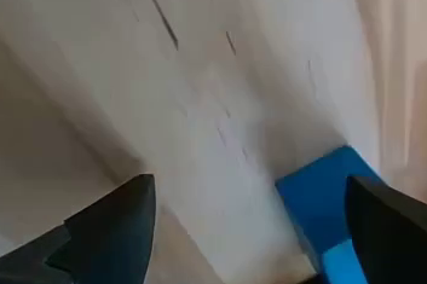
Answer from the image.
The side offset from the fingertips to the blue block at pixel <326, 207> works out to 2.5 centimeters to the right.
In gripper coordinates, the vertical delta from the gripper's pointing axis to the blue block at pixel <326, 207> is 1.1 centimeters down.
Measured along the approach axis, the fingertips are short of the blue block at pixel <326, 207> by 1.0 centimeters.
